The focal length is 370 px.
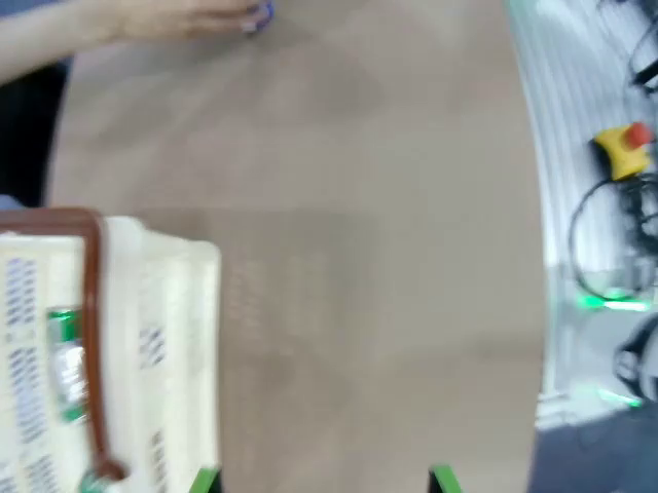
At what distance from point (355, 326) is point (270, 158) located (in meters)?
0.180

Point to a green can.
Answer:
(65,362)

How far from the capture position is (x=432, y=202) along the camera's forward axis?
13.86 inches

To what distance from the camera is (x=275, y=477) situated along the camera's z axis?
0.342 meters

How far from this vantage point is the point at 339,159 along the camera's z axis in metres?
0.345

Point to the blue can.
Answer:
[262,15]

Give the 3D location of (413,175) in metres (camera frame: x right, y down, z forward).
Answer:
(0.082, -0.074, 0.346)

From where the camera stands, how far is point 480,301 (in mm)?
353

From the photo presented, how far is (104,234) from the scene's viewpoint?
0.560ft

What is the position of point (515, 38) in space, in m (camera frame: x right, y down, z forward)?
(0.194, -0.221, 0.306)

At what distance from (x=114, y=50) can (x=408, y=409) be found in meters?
0.480

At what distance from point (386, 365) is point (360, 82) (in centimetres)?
26.4

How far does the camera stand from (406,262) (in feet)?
1.191

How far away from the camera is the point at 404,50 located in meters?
0.316

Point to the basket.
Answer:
[170,308]

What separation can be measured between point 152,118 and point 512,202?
38.0 centimetres

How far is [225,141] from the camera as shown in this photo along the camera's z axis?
13.48 inches
